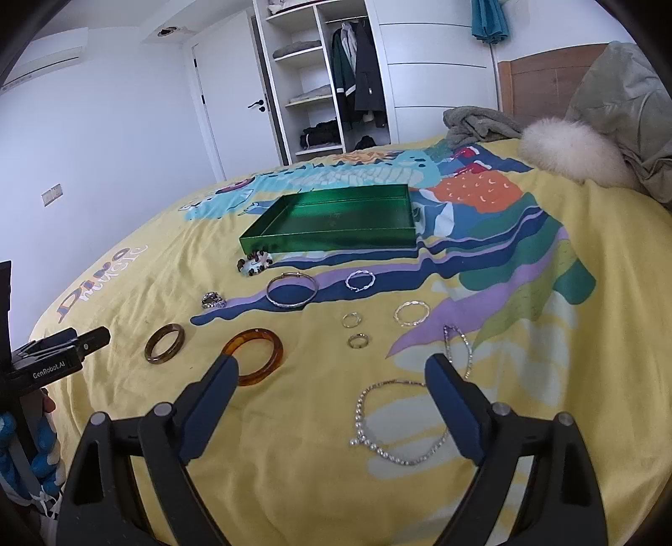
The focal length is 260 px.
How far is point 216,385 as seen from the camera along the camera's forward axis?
85 millimetres

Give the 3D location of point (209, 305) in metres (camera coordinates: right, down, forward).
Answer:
(-0.186, 0.035, 0.360)

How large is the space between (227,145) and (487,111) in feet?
7.66

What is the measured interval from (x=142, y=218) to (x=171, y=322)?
1968 millimetres

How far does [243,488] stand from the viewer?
0.15 metres

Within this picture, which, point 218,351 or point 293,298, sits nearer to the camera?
point 218,351

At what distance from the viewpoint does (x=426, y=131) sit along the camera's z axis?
132.5 cm

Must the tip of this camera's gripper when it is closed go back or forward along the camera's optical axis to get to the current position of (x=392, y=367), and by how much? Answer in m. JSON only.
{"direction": "forward", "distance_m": 0.089}

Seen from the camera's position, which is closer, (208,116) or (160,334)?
(160,334)

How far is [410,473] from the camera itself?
5.67 inches

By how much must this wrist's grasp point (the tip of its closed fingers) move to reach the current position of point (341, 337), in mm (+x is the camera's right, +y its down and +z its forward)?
(9, 21, 138)

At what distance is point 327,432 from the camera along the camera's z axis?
185 mm

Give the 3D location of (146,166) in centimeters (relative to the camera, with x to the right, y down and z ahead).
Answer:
(-158.7, -99.0, 161.4)

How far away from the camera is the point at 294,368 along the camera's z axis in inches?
9.55

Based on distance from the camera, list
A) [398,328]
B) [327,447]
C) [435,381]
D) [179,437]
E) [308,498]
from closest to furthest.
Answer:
1. [179,437]
2. [435,381]
3. [308,498]
4. [327,447]
5. [398,328]

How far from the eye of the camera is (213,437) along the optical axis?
0.19 meters

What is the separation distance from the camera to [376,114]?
60.10 inches

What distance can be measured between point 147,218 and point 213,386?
2.31 meters

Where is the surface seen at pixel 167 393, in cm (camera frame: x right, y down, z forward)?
(-19.3, 13.0, 23.5)

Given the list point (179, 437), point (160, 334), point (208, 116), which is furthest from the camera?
point (208, 116)

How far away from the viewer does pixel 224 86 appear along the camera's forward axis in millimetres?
1723

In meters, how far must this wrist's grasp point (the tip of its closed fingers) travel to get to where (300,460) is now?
0.11

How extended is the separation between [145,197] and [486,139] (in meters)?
2.33

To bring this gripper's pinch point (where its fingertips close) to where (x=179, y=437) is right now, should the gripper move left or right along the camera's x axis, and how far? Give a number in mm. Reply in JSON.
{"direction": "left", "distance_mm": 47}

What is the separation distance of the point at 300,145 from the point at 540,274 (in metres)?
1.89

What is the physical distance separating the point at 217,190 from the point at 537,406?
1.30m
